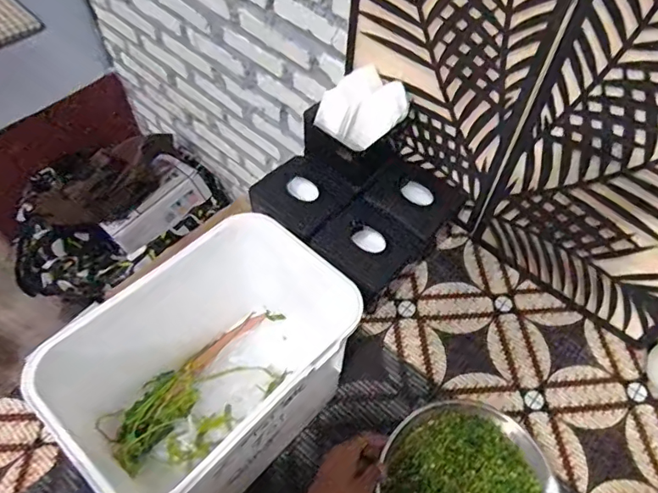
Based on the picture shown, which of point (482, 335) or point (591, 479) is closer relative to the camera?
point (591, 479)

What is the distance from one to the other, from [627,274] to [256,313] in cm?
51.4

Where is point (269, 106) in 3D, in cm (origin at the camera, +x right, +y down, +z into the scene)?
(-12.9, -31.5, 112.7)

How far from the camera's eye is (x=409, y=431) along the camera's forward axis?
24.10 inches

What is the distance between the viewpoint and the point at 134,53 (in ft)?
4.75

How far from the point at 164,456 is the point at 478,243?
1.786 feet

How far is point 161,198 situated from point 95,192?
0.545 feet

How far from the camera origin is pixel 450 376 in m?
0.69

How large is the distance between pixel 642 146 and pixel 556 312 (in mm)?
289

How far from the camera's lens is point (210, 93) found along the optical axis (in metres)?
1.34

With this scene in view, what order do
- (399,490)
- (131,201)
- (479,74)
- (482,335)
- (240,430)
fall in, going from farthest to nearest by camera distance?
(131,201) → (482,335) → (479,74) → (399,490) → (240,430)

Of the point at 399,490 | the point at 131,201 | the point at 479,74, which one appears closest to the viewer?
the point at 399,490

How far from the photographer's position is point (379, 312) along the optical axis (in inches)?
28.72

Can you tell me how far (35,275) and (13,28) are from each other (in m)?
0.80

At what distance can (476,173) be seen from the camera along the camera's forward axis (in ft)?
2.40

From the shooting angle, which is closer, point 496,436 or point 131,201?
point 496,436

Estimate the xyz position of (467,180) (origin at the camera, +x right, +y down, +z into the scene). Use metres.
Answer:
(0.215, -0.102, 0.749)

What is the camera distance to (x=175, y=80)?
4.428ft

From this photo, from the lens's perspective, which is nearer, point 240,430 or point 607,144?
point 240,430

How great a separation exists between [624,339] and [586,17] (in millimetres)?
463

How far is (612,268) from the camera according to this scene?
65.8 centimetres

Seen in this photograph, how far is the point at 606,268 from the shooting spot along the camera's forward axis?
664 millimetres

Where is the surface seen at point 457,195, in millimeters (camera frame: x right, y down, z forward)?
(210, -83, 793)
